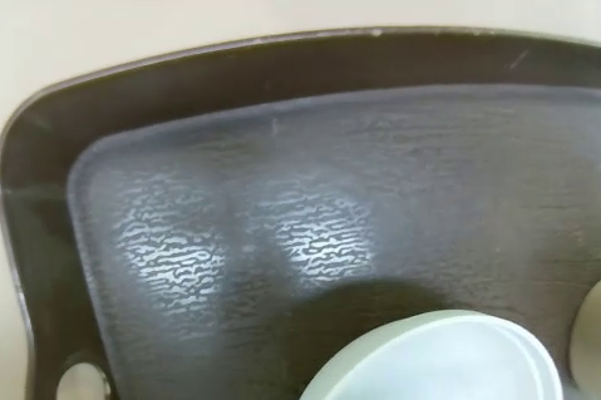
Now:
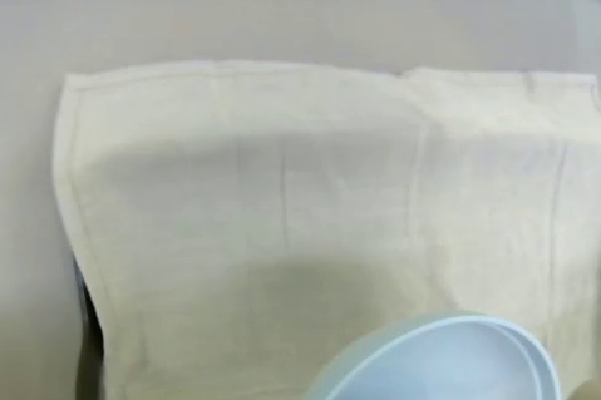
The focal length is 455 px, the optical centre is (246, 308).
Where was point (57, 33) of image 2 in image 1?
out of view
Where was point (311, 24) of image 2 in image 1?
out of view
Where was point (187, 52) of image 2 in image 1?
out of view
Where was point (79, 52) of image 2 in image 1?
out of view
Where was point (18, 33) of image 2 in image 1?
out of view
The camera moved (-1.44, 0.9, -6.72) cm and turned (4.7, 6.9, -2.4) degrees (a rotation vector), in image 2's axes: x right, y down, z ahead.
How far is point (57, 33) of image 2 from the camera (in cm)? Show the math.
In image 1: out of view, so can't triangulate
Estimated depth ≈ 19.2 cm
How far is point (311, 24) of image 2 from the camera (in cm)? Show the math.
In image 1: out of view, so can't triangulate
Estimated depth ≈ 21.5 cm
